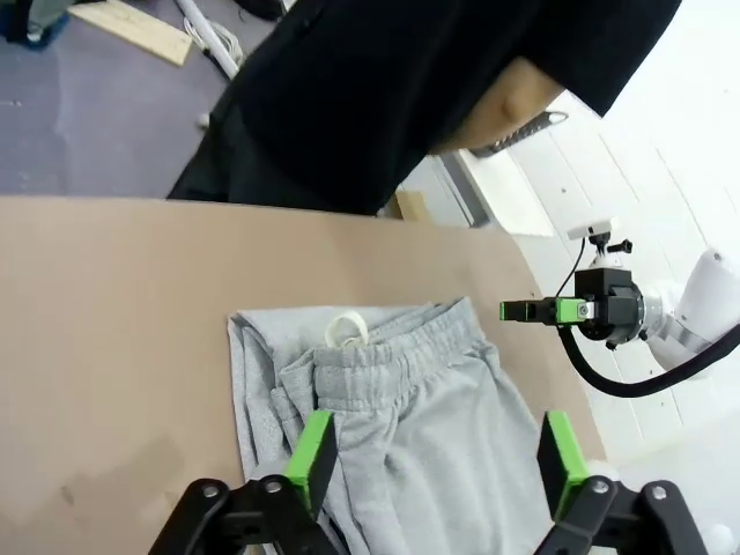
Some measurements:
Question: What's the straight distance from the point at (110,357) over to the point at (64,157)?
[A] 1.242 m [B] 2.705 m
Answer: [A]

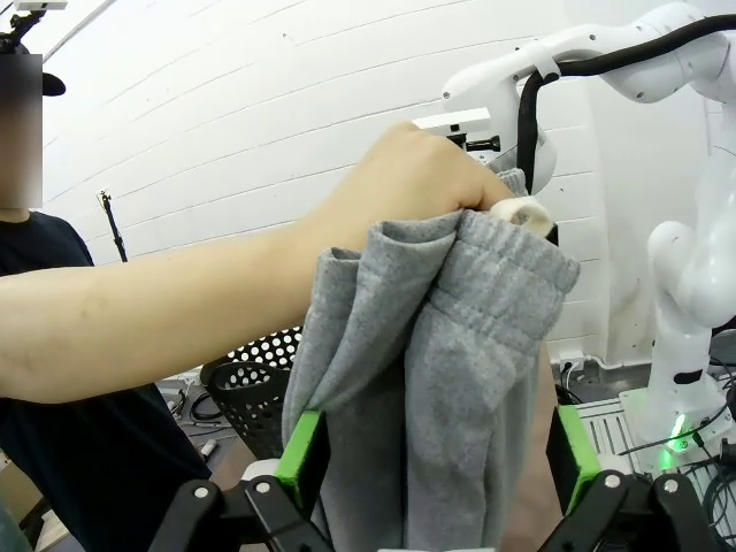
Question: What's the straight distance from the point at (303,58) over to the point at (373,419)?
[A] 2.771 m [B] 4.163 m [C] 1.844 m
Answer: [C]

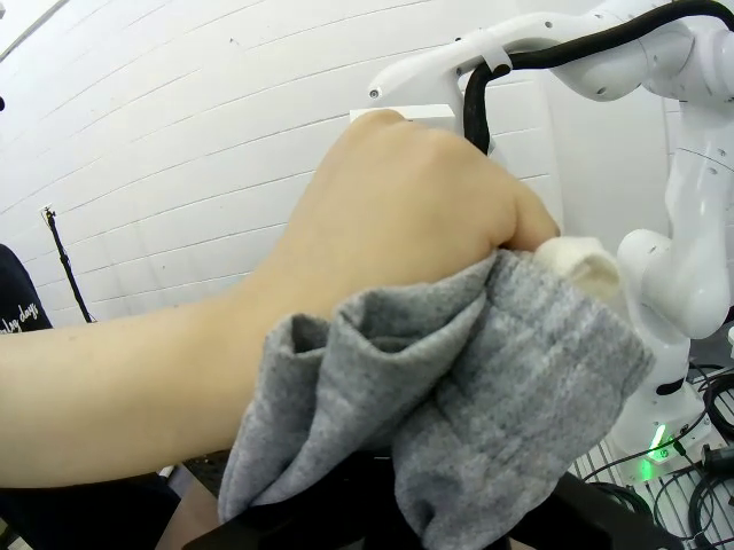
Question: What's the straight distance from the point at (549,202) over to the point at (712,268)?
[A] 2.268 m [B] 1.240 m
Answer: [B]

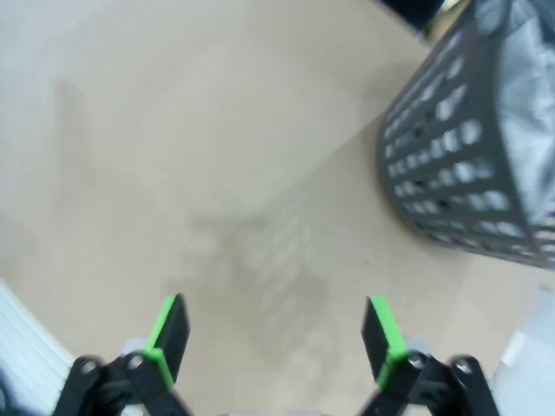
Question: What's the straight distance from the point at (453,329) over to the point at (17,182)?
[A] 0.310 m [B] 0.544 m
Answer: [B]

